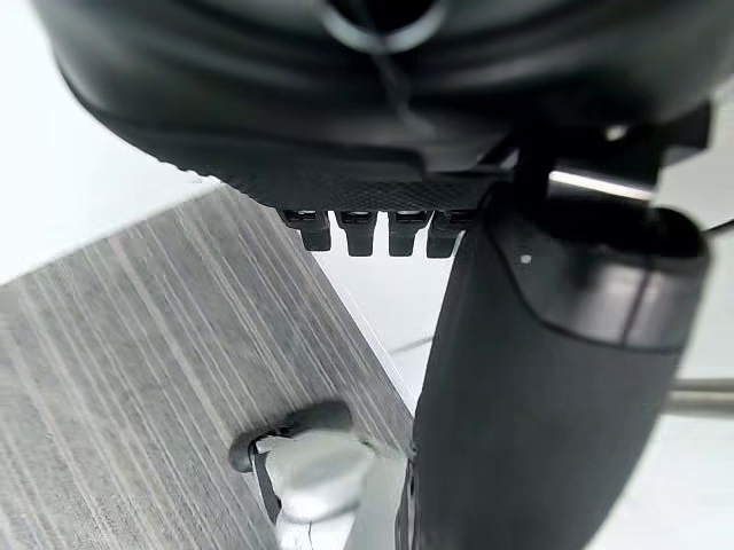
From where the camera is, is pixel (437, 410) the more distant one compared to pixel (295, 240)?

no

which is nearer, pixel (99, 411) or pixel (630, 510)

I'd say pixel (630, 510).

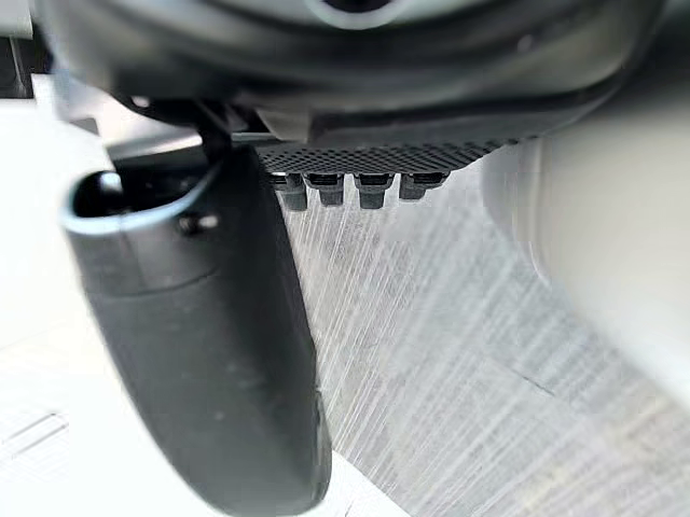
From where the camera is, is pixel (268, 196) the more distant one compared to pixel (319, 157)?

no

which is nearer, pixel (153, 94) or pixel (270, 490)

I'd say pixel (153, 94).

